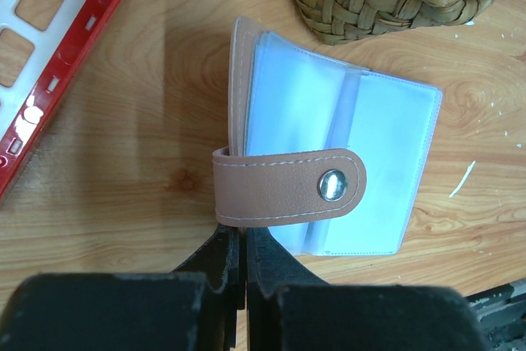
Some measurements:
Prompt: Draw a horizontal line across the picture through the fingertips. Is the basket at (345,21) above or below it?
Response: The basket at (345,21) appears above the fingertips in the picture.

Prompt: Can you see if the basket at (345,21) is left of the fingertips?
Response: no

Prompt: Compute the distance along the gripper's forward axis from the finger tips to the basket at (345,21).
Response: 4.6 centimeters more.

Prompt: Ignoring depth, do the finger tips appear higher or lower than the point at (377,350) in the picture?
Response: The finger tips are higher in the picture.

